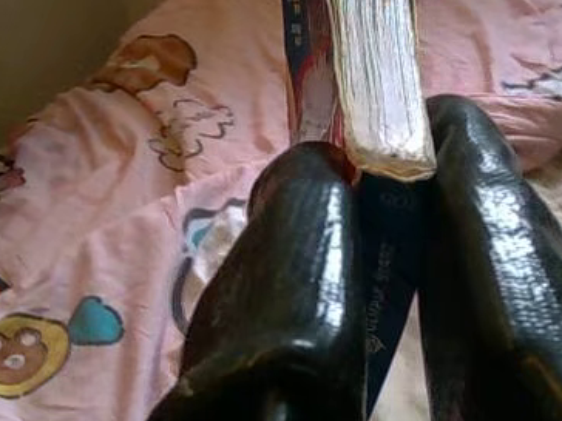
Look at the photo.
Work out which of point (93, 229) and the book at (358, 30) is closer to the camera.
The book at (358, 30) is closer to the camera.

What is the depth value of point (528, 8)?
It's roughly 86.3 centimetres from the lens.

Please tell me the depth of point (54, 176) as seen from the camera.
Its depth is about 71.5 centimetres.

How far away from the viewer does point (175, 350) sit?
About 47.6 centimetres from the camera.

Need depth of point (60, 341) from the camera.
Point (60, 341) sits about 48.8 centimetres away.

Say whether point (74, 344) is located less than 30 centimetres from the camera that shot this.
No.

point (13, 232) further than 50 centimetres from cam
Yes.

